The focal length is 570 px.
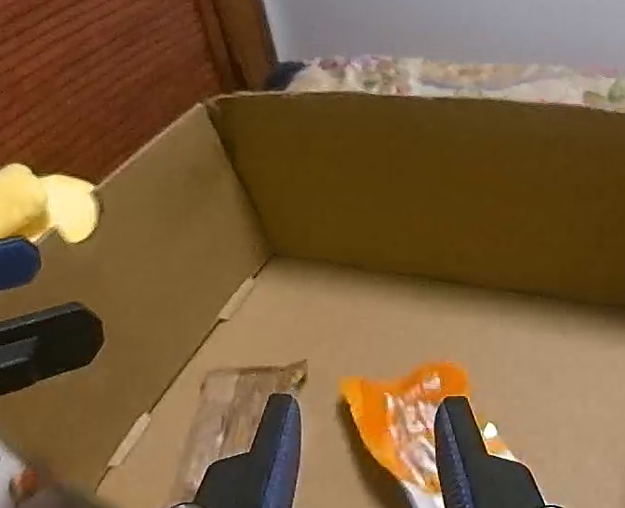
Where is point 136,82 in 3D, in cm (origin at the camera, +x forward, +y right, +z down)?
(107.7, -35.7, -34.1)

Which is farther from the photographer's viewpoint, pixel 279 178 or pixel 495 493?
pixel 279 178

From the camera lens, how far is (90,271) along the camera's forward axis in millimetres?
294

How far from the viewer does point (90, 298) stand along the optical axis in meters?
0.294

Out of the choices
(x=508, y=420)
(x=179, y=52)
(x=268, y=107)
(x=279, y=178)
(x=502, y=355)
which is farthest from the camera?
(x=179, y=52)

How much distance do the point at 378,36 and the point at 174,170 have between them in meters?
1.989

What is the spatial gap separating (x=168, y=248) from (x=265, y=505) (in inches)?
10.43

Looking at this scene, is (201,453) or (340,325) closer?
(201,453)

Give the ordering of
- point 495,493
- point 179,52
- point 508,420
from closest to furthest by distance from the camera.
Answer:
point 495,493 < point 508,420 < point 179,52

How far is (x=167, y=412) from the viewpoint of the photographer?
1.068ft

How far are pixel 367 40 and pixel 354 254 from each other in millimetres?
1986

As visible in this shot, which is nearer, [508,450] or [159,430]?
[508,450]

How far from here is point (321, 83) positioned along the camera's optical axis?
1182mm

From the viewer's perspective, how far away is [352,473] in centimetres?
26.8

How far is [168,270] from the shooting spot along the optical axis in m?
0.340

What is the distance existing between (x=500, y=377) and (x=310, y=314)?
12.9 cm

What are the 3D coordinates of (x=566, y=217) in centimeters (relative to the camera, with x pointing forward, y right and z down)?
(28.3, 13.4, -2.0)

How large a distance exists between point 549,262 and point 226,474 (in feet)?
0.851

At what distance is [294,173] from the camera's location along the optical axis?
14.18 inches

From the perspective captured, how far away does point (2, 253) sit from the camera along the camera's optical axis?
0.621ft

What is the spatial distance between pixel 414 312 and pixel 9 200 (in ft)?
1.867

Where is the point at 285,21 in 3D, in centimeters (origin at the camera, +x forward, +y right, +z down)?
(226.1, -12.4, -96.7)

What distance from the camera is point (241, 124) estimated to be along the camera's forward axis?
0.358m
